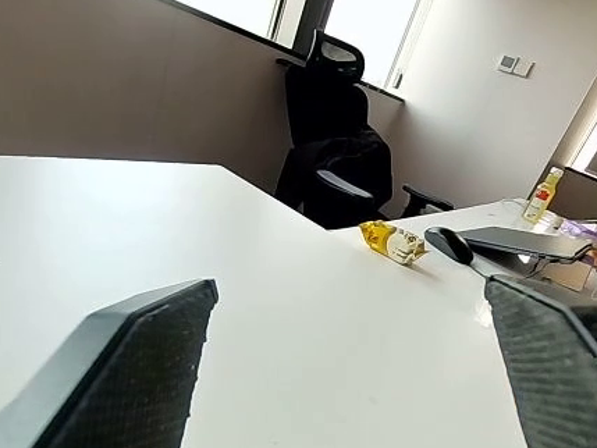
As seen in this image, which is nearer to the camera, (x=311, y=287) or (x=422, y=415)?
(x=422, y=415)

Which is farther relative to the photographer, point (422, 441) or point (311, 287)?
point (311, 287)

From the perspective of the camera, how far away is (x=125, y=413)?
0.07 meters

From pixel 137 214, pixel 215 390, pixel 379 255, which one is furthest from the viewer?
pixel 379 255

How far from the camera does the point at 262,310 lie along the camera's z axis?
0.37 m

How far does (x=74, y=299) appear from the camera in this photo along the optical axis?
12.34 inches

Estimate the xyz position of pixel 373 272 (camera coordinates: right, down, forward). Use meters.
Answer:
(0.098, 0.063, 0.536)

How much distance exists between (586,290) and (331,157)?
0.88 meters

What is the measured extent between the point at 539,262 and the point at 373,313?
0.58 meters

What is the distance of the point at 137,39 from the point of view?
116.4cm

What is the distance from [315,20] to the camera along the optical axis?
1.71 metres

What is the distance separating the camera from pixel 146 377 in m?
0.07

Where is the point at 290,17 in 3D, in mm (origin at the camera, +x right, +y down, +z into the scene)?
(-25, -774, 1688)

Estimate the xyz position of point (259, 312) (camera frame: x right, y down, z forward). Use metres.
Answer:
(-0.034, 0.078, 0.370)

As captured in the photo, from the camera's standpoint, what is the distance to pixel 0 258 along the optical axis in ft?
1.09

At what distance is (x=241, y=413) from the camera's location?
0.26m

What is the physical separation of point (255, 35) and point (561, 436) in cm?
151.5

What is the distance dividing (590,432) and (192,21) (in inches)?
54.11

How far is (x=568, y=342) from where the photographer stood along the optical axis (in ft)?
0.20

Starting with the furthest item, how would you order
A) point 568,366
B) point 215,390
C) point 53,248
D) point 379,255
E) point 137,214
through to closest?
point 379,255
point 137,214
point 53,248
point 215,390
point 568,366

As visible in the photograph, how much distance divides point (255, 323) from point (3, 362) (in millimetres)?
166

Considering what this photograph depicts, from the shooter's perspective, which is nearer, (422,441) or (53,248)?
(422,441)

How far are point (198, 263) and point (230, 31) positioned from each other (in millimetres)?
1126
